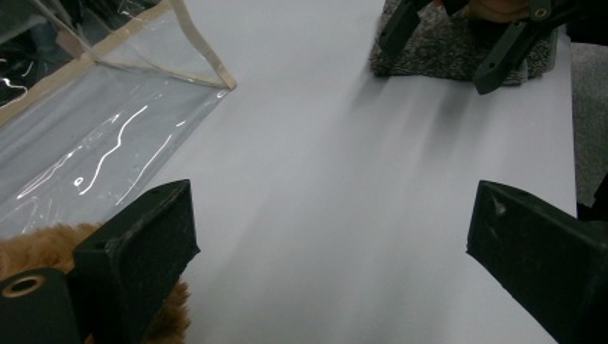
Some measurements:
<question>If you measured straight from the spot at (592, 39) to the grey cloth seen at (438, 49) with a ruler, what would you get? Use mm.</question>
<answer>It comes to 158 mm.</answer>
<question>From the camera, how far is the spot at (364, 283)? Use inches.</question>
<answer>7.5 in or so.</answer>
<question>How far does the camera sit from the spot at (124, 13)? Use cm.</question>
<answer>Its depth is about 43.1 cm.</answer>
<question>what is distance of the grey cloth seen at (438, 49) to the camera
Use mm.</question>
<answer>It's roughly 300 mm from the lens.</answer>
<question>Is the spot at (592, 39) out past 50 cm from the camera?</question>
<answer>Nope.</answer>
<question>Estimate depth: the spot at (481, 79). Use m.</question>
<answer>Estimated at 0.195 m.</answer>
